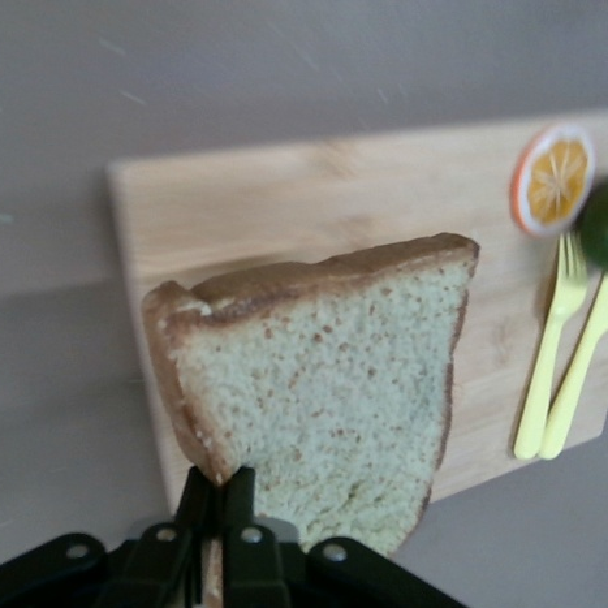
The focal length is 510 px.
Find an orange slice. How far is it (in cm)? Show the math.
Pixel: (556, 165)
Edges: (533, 235), (570, 124)
Apparent size = √((570 - 533)² + (235 - 124)²) = 117 px
True size ≈ 6.1 cm
Distance from the camera = focal length · true size / apparent size = 510 · 6.1 / 117 = 26.6 cm
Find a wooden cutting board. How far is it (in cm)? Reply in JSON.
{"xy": [197, 215], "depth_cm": 21.6}
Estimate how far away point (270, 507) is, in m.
0.164
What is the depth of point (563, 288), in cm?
30.1
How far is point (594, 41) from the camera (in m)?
0.275
